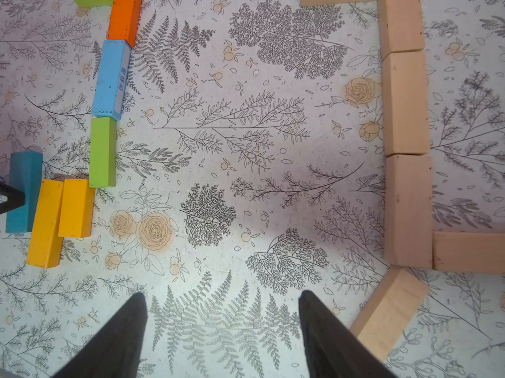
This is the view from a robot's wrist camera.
Input: Should the end effector go left or right so it's aligned with the tan block @ (407,243)? Reply in plain English.
Output: I'm going with right.
Input: What movement along the gripper's own three axes takes its tips to the orange bar @ (127,14)? [centimetres] Reply in plain English.
Output: Approximately 11.4 centimetres to the left, 14.4 centimetres up and 24.6 centimetres forward.
Input: Fingertips to the lime green bar @ (102,167), what's the distance? [centimetres] Reply in plain English.
Output: About 20.5 centimetres from the lime green bar @ (102,167).
Input: Along the gripper's pointing direction, would the teal block @ (26,162) lie beyond a 7 centimetres advance? Return a boolean.
Output: True
Input: Could you estimate how far the tan block @ (407,243) is from the camera? [centimetres] Reply in plain English.
Output: It's 17.9 centimetres away.
